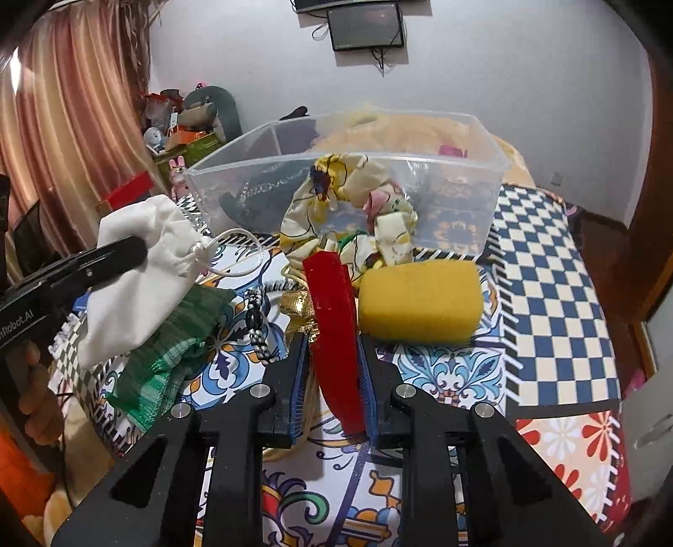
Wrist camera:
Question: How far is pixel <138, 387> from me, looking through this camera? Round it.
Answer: ~11 cm

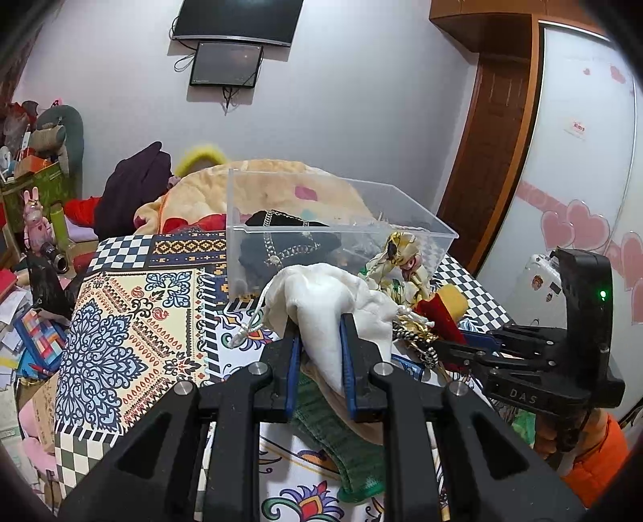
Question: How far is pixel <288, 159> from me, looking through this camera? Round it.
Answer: ~157 cm

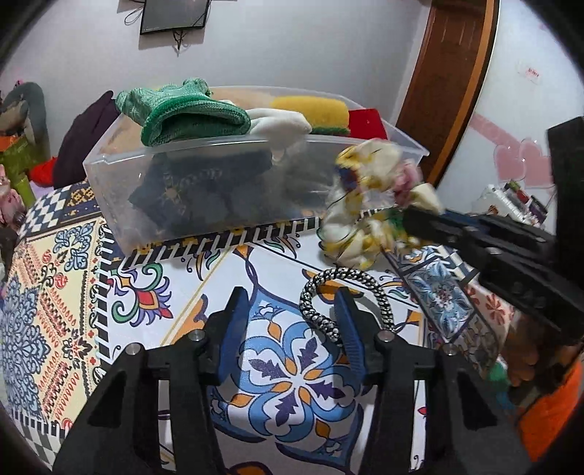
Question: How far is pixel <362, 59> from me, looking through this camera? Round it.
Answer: ~137 cm

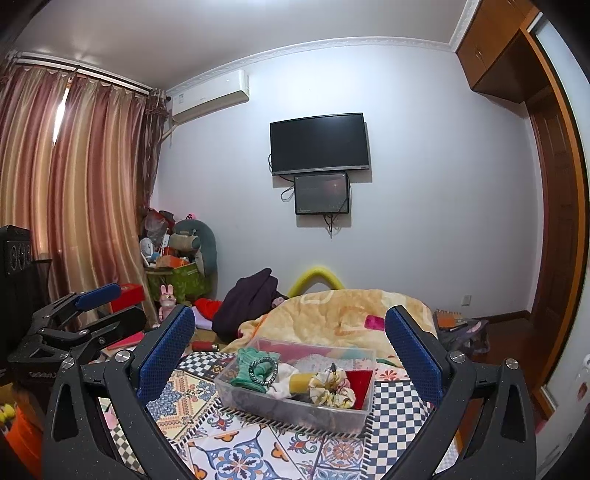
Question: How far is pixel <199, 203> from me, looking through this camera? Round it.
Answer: ~197 cm

